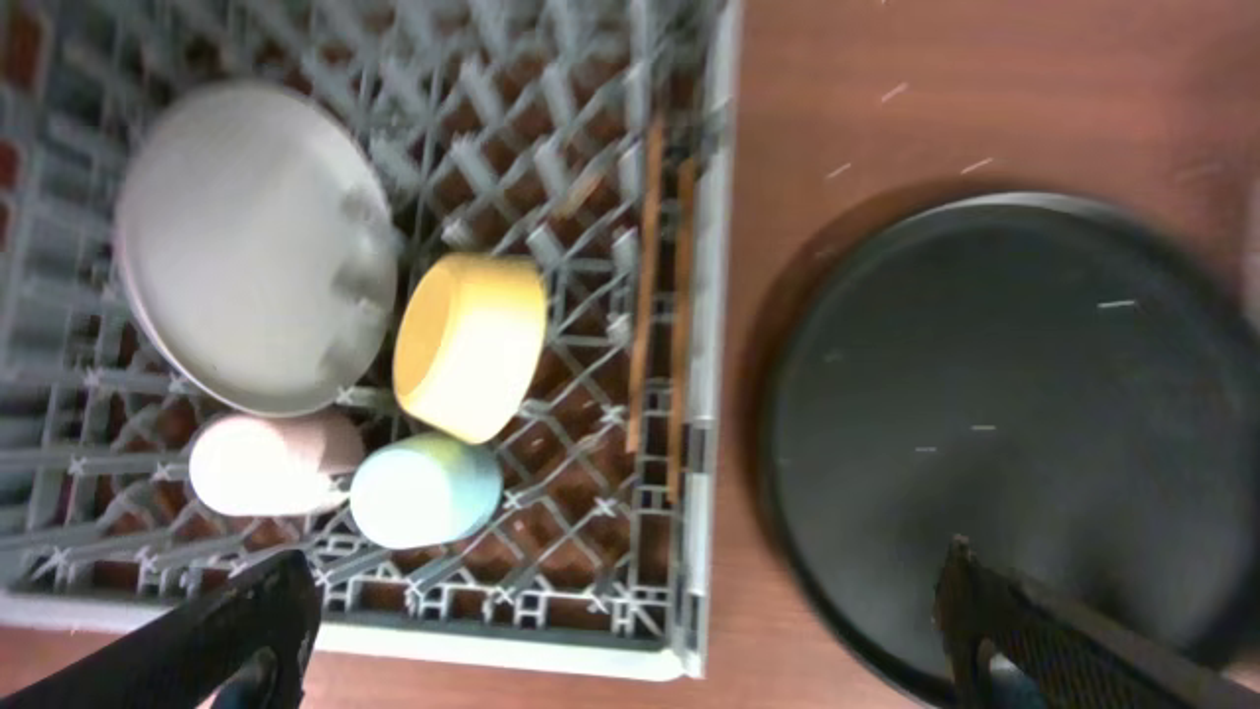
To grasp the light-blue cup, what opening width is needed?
About 59 mm across.
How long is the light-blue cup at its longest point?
Probably 91 mm.
